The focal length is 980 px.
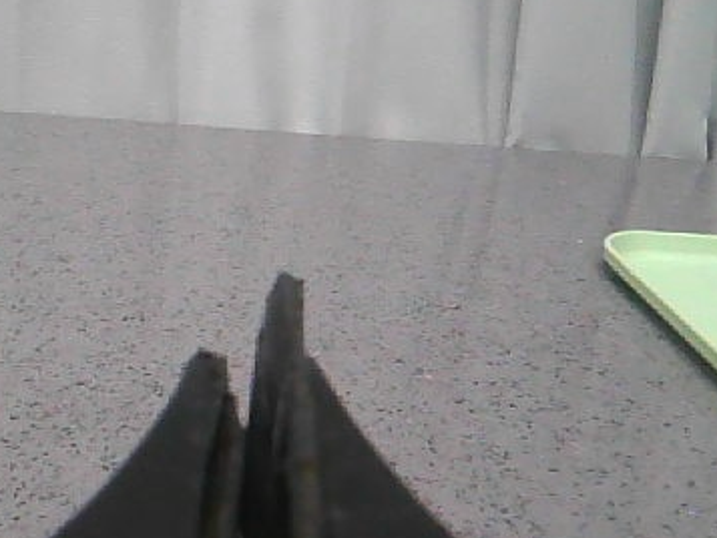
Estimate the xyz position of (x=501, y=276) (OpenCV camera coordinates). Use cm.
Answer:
(7.1, 0.3, 50.5)

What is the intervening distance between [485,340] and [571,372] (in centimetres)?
3.8

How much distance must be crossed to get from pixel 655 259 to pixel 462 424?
236 millimetres

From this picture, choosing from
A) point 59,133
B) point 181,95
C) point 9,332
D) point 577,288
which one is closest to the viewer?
point 9,332

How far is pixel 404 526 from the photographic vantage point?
79 mm

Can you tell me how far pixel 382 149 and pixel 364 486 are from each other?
67.1cm

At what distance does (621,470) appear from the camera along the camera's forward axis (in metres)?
0.34

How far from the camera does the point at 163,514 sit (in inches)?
3.05

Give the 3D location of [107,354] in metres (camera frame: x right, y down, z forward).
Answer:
(-0.096, 0.033, 0.374)

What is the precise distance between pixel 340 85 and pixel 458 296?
0.34 metres

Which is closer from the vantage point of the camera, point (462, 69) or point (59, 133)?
point (59, 133)

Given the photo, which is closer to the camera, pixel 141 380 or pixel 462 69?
pixel 141 380

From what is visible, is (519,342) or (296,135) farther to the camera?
(296,135)

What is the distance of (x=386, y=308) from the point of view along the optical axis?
44.8 cm

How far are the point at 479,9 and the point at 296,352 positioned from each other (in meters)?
0.68

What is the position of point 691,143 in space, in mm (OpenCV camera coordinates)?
(264, -101, 815)

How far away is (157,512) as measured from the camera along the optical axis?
3.06 inches

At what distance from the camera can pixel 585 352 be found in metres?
0.43

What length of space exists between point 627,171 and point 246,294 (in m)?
0.41

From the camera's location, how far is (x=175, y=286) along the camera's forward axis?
1.459 ft

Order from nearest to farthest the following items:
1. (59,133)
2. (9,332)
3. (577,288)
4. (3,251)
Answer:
(9,332) → (3,251) → (577,288) → (59,133)

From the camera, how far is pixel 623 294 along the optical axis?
19.67 inches

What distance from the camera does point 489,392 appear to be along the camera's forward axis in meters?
0.38
